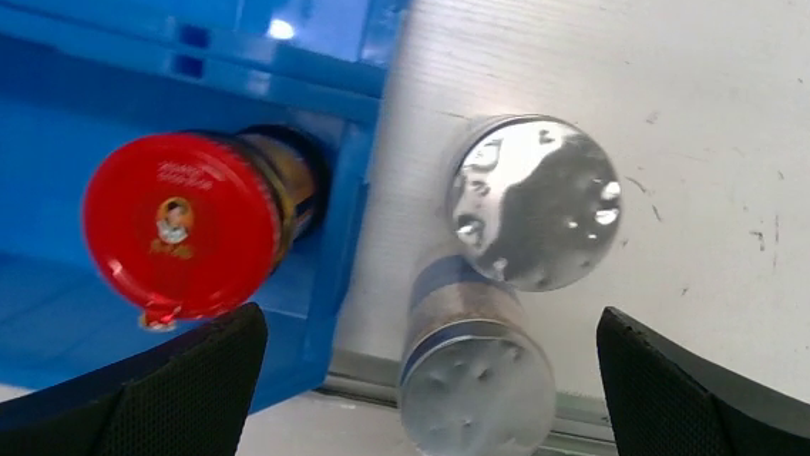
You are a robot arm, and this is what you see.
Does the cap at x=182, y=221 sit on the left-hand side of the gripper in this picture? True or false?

True.

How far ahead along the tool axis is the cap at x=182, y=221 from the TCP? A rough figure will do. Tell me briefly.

About 46 millimeters, forward only.

